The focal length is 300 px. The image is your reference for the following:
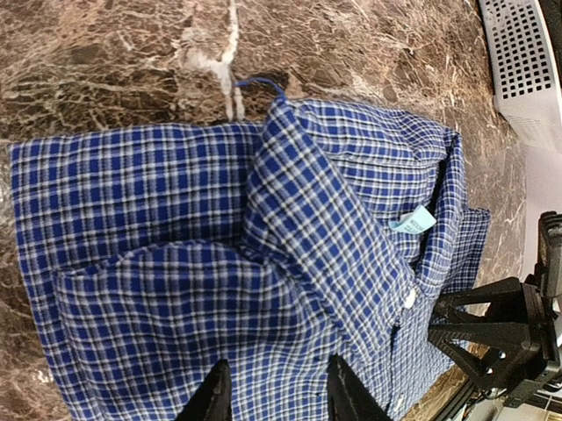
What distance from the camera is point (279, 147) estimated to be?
91mm

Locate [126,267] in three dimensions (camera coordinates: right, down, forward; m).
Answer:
(-0.043, 0.016, 0.080)

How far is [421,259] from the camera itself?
154 millimetres

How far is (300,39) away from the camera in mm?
147

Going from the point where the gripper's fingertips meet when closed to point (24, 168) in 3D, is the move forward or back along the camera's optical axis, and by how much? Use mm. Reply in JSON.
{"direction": "back", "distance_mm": 20}

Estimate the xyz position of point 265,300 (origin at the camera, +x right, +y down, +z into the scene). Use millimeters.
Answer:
(-3, 30, 99)

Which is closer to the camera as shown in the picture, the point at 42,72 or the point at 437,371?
the point at 42,72

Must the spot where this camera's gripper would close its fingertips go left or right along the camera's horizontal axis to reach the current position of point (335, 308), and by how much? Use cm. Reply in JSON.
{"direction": "right", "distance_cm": 2.1}

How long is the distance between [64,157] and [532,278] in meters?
0.326

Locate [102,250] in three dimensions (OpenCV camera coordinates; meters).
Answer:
(-0.056, 0.013, 0.087)

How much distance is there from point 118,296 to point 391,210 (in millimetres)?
119

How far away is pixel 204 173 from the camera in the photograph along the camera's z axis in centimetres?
10.1

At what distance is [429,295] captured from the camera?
0.166 metres

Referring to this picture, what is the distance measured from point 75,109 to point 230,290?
0.089 meters

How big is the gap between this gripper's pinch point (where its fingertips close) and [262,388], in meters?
0.032

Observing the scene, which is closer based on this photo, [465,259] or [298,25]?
[298,25]

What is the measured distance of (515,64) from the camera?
0.282 metres

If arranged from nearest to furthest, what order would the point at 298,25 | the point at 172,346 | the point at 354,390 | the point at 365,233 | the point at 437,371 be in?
the point at 354,390
the point at 172,346
the point at 365,233
the point at 298,25
the point at 437,371

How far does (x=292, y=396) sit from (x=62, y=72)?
17.1cm

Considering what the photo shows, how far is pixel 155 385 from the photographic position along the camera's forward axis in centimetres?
8.9

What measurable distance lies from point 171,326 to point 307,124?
0.080 m

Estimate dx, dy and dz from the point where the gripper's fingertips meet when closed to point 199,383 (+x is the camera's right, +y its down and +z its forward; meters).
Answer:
(-0.029, 0.009, 0.004)

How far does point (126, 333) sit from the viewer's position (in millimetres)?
83

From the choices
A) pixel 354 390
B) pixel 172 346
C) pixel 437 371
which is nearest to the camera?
pixel 354 390

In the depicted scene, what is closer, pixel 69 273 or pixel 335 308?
pixel 69 273

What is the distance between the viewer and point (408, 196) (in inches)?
5.50

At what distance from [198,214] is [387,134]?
0.088 metres
